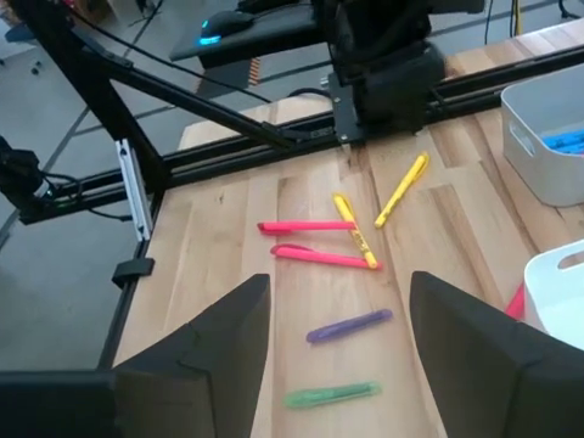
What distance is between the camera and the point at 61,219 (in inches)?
89.25

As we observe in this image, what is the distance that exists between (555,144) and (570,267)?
0.637ft

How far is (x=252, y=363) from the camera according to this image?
8.1 centimetres

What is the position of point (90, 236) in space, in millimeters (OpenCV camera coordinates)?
(-1043, 92, 2075)

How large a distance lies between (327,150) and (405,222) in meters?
0.194

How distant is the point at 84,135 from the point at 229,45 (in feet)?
8.234

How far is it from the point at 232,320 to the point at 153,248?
0.534 meters

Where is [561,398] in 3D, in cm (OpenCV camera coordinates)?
(3.6, 2.4, 5.1)

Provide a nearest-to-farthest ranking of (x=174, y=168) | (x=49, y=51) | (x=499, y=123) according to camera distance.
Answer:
1. (x=49, y=51)
2. (x=499, y=123)
3. (x=174, y=168)

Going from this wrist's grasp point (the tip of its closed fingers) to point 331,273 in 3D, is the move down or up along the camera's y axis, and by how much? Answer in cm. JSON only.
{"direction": "down", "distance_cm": 4.3}

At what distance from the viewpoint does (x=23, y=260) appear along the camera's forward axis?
210.7cm

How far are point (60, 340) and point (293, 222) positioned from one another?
61.88 inches

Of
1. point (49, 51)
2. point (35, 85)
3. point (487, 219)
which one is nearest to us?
point (487, 219)

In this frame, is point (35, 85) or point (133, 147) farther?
point (35, 85)

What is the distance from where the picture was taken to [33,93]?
397.9 cm

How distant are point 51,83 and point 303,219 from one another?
4.468 m

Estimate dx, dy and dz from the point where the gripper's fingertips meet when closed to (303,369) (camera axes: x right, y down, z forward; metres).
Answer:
(-0.003, 0.128, 0.277)

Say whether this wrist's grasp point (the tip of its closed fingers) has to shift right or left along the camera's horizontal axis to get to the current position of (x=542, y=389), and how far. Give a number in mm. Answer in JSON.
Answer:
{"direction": "right", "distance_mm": 22}

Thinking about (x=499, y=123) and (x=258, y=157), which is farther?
(x=258, y=157)

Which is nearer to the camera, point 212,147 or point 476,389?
point 476,389

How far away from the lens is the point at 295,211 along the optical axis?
21.24 inches

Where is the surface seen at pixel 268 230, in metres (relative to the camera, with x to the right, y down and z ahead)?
(-0.031, 0.015, 0.518)

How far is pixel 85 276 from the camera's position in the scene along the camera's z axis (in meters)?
1.870

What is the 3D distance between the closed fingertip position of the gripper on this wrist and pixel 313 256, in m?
0.357

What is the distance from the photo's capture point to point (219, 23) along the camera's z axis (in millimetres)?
887

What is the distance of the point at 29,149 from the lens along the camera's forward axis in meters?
3.081

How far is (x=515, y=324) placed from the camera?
2.85 inches
